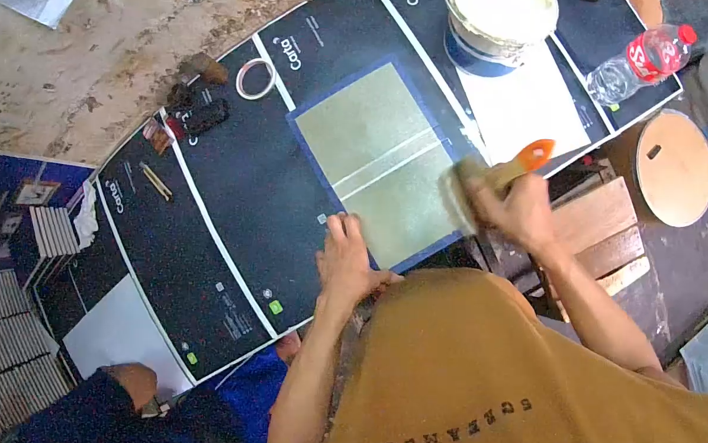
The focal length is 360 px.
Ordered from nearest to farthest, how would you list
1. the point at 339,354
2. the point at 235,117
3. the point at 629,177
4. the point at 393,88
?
the point at 339,354, the point at 393,88, the point at 235,117, the point at 629,177

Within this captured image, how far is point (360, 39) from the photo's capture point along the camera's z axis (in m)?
0.713

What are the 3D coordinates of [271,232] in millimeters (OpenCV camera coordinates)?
(-176, 23, 756)

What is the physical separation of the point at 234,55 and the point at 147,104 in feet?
0.857

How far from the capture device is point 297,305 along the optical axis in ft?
2.463

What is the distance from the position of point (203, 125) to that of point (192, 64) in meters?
0.155

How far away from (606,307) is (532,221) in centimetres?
14.4

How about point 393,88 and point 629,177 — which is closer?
point 393,88

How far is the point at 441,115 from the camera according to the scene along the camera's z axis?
2.238 feet

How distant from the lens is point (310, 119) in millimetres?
595

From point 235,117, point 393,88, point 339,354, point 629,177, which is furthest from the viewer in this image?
point 629,177

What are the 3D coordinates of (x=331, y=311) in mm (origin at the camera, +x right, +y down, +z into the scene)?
(-31, 117, 467)

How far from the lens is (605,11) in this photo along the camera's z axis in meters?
0.602

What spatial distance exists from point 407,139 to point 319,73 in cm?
30.3

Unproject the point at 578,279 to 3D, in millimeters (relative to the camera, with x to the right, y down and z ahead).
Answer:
(254, 68, 355)

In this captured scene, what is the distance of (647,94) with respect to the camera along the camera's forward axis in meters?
0.600

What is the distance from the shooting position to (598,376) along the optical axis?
0.755 feet

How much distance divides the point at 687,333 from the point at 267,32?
2601mm

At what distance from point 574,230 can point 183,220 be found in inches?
37.79

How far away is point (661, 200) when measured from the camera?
83.1 centimetres

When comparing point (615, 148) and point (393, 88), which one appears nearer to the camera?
point (393, 88)

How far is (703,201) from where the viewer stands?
791 mm
